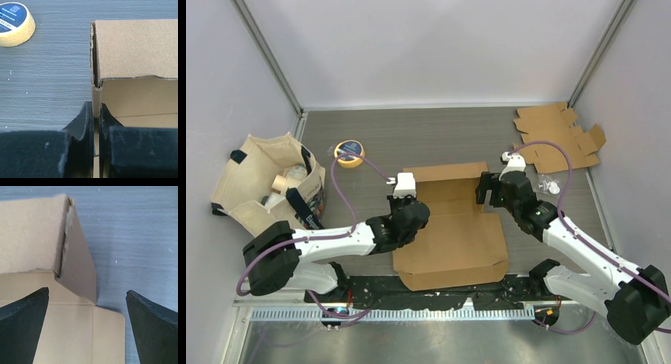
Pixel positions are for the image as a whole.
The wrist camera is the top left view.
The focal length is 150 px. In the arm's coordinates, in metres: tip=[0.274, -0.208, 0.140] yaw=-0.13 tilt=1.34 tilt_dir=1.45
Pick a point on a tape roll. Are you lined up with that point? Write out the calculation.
Tape roll: at (8, 23)
Spot straight below the gripper: (96, 107)
Gap right in the image: about -0.195 m
Gap up in the image: about 0.220 m
Image right, in the arm's axes = (cos(yaw), sin(yaw)) = (cos(-0.13), sin(-0.13)) = (0.992, -0.130)
Image up, in the arm's axes = (-sin(yaw), cos(yaw)) = (0.130, 0.992)
Move = gap right * image right + gap up * image up = -0.195 * (0.992, -0.130) + 0.220 * (0.130, 0.992) = (-0.165, 0.244) m
Target = tip + move = (0.274, -0.208) + (-0.165, 0.244) = (0.109, 0.036) m
Distance to move = sqrt((-0.165)^2 + 0.244^2) = 0.295 m
Lined up (within 0.02 m)? 0.295 >= 0.02, so no
